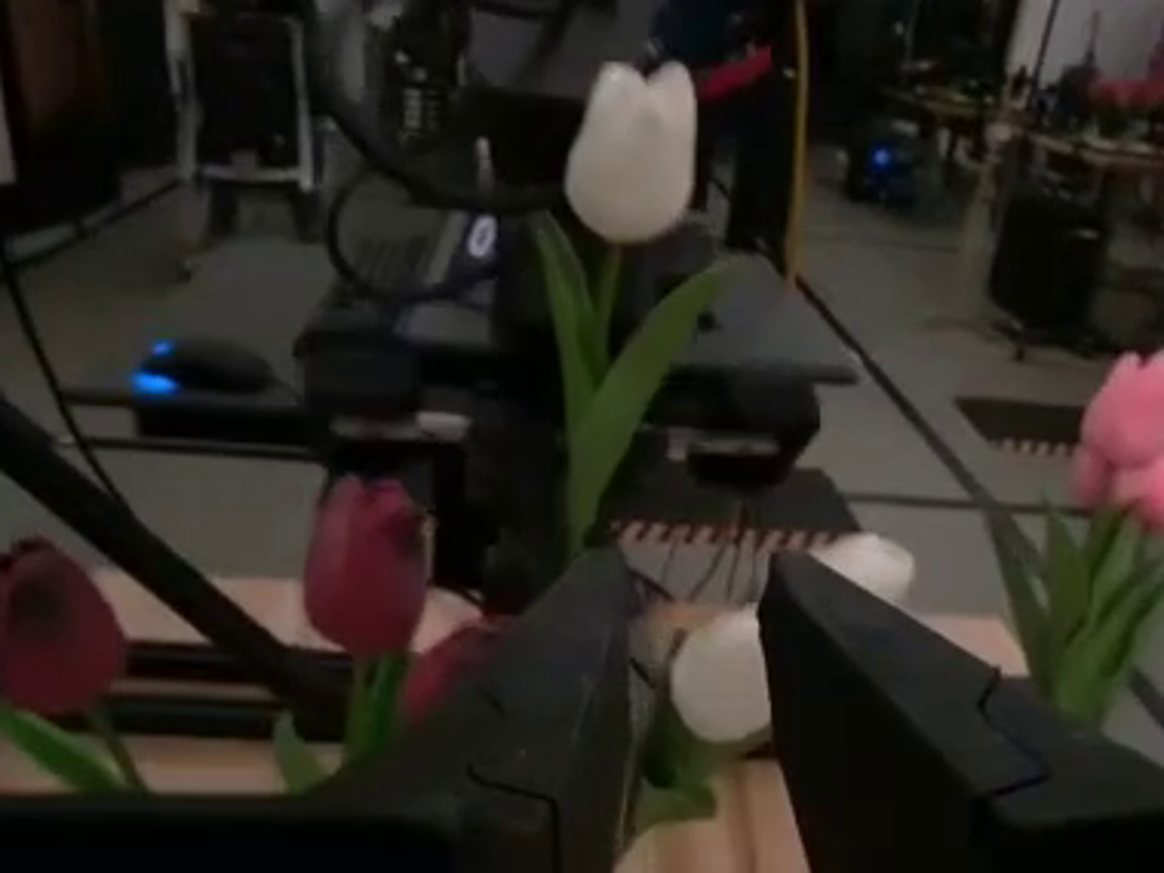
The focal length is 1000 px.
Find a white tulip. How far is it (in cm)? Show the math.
Position in the image: (631, 167)
Edge pixels: (631, 69), (631, 244)
Span in the image = 244 - 69 = 175 px
Real span ≈ 5.2 cm
Depth = focal length × real span / span in the image = 1000 × 5.2 / 175 = 29.7 cm
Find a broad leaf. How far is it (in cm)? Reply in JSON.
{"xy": [56, 751], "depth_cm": 28.7}
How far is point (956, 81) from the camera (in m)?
5.212
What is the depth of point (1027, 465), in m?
3.189
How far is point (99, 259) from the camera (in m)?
3.946
